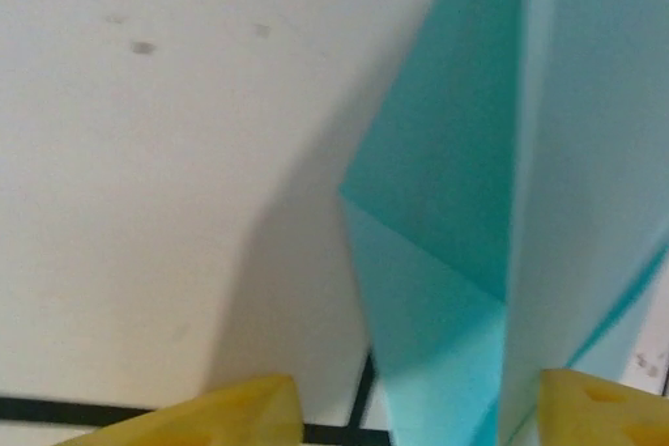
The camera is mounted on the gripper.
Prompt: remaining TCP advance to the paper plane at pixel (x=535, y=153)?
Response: roughly 0.042 meters

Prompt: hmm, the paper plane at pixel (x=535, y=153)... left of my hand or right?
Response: right

